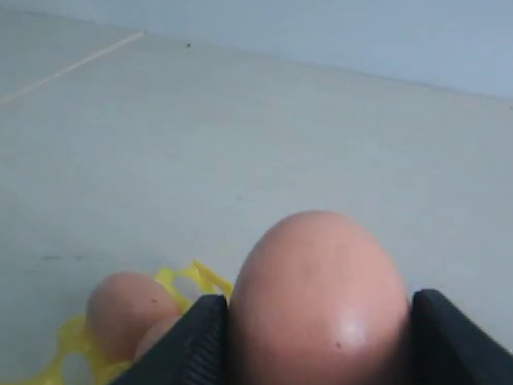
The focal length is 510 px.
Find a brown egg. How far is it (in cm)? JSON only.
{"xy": [319, 309], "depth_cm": 9.9}
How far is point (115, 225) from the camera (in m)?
0.416
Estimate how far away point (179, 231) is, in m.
0.396
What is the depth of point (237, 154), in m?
0.470
